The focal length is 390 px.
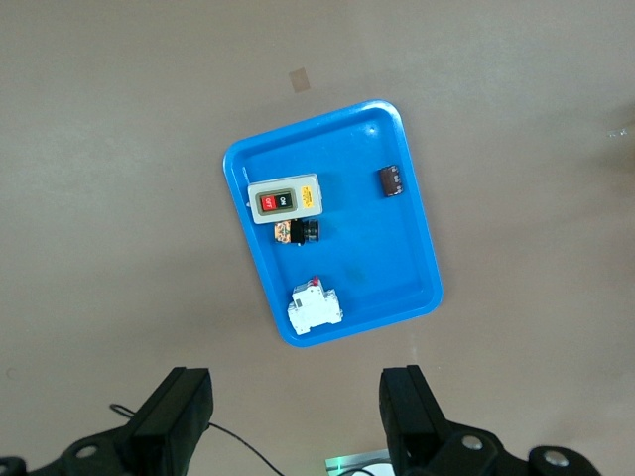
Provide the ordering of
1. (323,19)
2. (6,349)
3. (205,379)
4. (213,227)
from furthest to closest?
(6,349) → (213,227) → (323,19) → (205,379)

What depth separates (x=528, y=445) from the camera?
68.5 centimetres

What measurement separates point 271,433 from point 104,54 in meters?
0.661

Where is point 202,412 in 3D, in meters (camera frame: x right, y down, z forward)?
(-0.050, 0.073, 0.163)

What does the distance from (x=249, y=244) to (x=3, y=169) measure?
0.391 metres

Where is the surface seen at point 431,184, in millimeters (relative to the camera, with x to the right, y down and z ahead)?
(168, -87, 583)

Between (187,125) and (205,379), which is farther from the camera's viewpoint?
(187,125)

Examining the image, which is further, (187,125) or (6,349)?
(6,349)

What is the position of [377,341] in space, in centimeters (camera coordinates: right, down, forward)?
(9.5, 16.5, 63.9)

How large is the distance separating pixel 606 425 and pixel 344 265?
0.554 m

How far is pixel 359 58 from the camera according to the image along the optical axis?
0.544 metres

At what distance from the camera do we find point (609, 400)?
0.665 metres

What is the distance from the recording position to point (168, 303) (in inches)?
24.57

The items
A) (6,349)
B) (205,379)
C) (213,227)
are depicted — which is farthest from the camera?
(6,349)

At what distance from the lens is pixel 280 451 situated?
686 millimetres

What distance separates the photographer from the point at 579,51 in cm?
54.2

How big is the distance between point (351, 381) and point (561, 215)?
43.0 centimetres

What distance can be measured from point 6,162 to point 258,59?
16.17 inches

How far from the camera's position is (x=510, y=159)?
22.62 inches

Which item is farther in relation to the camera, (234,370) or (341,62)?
(234,370)

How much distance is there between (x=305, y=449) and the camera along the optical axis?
2.250 ft

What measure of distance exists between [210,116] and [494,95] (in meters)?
0.414

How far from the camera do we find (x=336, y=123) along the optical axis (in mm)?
548
